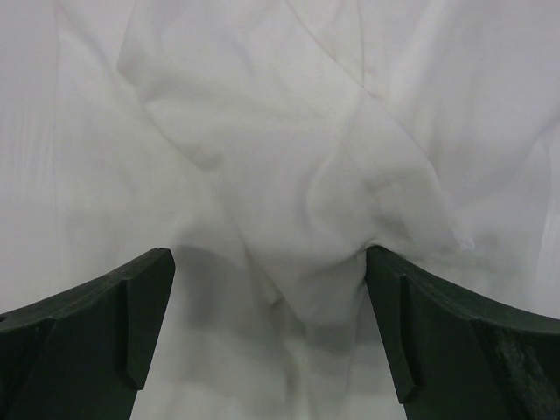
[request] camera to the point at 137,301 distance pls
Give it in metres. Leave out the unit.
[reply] 0.112
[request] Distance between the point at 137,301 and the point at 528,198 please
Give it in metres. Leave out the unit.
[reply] 0.158
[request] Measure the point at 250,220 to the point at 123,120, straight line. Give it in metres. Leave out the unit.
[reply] 0.077
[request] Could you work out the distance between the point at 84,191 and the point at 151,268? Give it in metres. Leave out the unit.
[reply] 0.070
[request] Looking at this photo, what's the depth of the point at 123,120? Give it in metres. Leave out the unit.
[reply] 0.161
